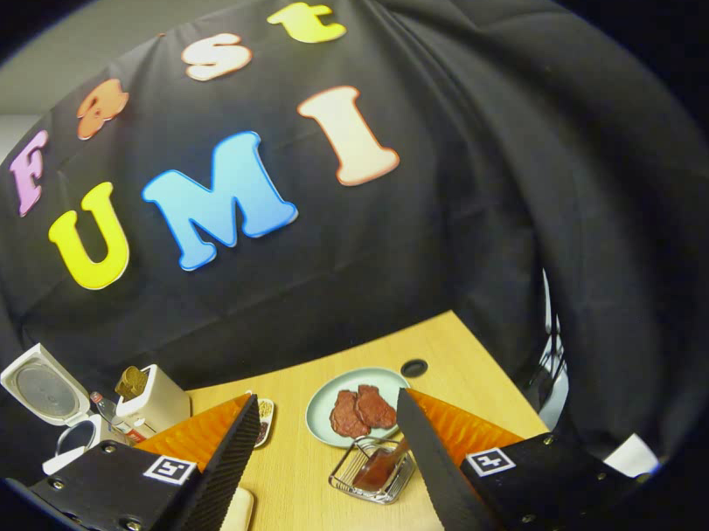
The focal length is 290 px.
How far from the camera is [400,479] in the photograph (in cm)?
25.9

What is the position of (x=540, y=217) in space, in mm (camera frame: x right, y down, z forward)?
(435, -132, 542)

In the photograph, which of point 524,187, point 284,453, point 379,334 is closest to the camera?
point 284,453

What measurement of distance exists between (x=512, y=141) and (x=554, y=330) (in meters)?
0.670

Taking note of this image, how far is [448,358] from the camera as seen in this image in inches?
20.25

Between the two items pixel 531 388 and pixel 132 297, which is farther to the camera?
pixel 531 388

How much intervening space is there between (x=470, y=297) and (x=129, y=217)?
98.8 centimetres

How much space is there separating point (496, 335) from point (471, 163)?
22.09 inches

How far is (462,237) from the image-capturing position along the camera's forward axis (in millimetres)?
717

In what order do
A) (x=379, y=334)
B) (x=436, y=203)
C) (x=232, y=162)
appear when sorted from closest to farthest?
1. (x=232, y=162)
2. (x=436, y=203)
3. (x=379, y=334)

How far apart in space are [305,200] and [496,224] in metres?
0.503

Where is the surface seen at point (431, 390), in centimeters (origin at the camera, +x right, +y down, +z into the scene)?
(14.5, 25.3, 45.1)

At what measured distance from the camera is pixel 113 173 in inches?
20.60

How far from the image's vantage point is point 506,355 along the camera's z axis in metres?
0.772

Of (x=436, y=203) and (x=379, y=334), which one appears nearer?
(x=436, y=203)

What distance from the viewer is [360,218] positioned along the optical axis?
699mm

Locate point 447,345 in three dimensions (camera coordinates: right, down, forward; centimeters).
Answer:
(20.0, 18.8, 55.4)

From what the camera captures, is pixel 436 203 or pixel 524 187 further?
pixel 436 203

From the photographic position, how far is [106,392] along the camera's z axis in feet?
2.025

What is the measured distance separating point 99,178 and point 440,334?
1.022 meters

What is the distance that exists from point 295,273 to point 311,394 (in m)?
0.344

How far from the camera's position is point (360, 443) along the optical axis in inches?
14.25

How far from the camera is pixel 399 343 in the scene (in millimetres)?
617
